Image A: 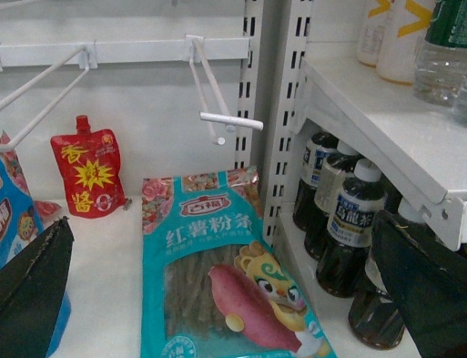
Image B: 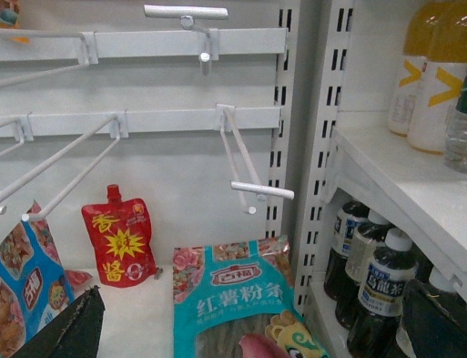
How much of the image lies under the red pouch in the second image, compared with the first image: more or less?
less
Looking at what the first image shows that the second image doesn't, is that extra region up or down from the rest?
down
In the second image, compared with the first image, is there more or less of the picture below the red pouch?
less
